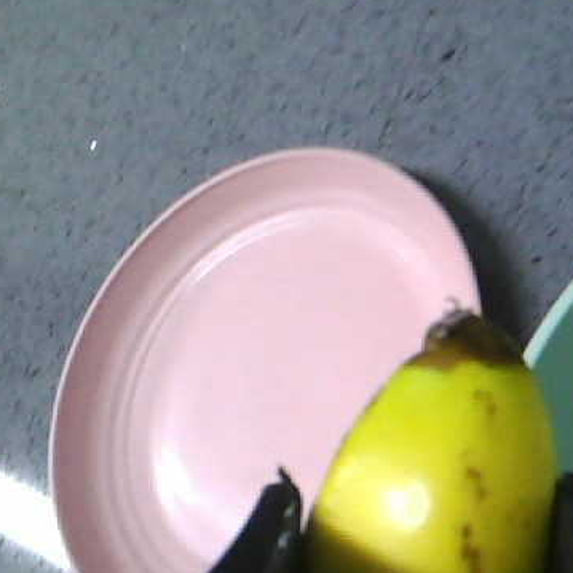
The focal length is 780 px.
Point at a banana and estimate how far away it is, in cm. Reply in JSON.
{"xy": [425, 549], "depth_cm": 9.0}
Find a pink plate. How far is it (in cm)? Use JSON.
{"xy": [243, 331], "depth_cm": 33.6}
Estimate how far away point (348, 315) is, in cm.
31.4
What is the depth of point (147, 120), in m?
0.428
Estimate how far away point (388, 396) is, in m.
0.101
